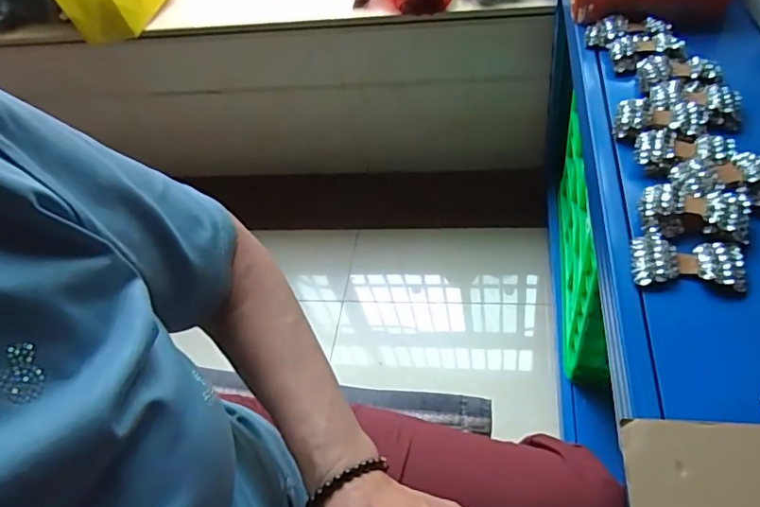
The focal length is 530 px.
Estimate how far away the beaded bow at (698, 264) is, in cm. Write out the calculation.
Endpoints: (630, 258), (746, 266)
Real size ≈ 9.7 cm
Size in the image = √((746 − 630)² + (266 − 258)²) = 116 px
Depth = focal length × real size / size in the image = 530 × 9.7 / 116 = 44.3 cm
